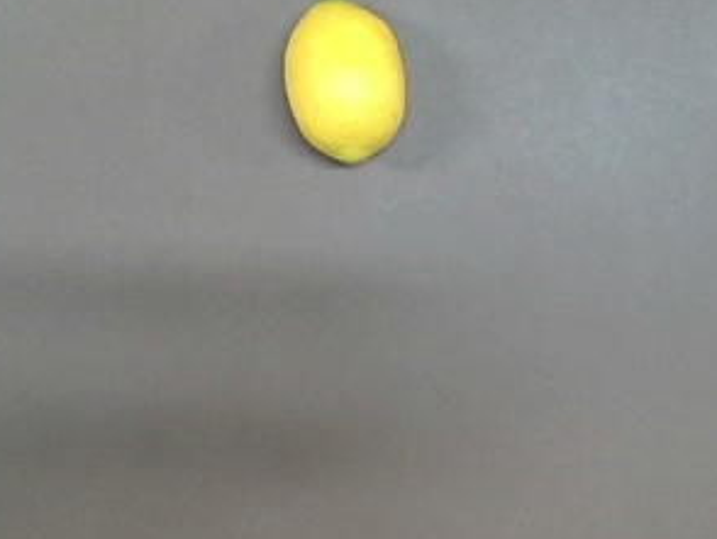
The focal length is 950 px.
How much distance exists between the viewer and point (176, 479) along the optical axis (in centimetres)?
58.7

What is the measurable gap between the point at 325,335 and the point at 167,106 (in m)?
0.164

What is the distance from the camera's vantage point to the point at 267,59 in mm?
559

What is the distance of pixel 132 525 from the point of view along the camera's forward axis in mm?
591

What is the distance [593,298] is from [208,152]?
244mm

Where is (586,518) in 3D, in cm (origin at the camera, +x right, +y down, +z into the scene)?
(14.2, 15.5, 57.2)

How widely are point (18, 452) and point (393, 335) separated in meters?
0.246

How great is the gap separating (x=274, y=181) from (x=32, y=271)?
157mm

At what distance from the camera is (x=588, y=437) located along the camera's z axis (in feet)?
1.860

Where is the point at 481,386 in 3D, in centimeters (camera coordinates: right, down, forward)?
(7.5, 7.2, 56.9)

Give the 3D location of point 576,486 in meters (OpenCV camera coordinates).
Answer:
(0.135, 0.134, 0.570)

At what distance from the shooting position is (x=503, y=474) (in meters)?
0.573

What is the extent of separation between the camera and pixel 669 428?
56.3cm

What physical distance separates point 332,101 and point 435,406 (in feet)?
0.637

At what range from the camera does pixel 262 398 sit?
578 millimetres

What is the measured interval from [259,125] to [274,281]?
0.302 ft

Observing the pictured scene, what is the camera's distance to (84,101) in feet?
1.861

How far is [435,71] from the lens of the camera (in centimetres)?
55.3
